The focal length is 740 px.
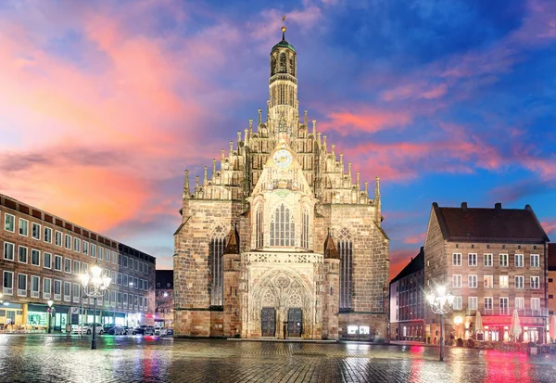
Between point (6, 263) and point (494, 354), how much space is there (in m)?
50.3

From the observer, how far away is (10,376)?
22.4m

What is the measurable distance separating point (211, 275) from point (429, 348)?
2412 centimetres

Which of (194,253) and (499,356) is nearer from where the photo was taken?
(499,356)

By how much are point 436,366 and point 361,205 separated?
44.7 meters

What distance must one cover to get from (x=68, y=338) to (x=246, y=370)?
128 feet

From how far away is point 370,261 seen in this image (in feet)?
254

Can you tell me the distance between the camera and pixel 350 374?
2681cm

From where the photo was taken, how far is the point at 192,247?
76.9 meters

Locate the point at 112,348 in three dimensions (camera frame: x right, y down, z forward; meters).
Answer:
(-9.60, 9.09, 42.75)

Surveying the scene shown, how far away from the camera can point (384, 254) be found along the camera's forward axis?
7638 centimetres

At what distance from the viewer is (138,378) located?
2277 cm

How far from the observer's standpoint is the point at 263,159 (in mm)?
78875

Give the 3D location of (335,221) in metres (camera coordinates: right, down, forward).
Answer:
(6.10, 3.12, 77.62)

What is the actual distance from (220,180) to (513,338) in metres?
35.9

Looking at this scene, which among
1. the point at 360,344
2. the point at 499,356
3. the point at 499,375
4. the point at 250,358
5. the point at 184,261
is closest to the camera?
the point at 499,375

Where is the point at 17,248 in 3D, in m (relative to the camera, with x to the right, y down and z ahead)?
(-28.06, 6.18, 79.25)

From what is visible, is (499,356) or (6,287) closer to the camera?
(499,356)

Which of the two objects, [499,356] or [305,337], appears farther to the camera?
[305,337]

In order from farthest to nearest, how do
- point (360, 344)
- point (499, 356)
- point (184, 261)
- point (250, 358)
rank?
point (184, 261), point (360, 344), point (499, 356), point (250, 358)

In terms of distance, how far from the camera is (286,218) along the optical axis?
71.6m

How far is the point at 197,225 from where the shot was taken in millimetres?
77125

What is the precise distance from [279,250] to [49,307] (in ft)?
87.5
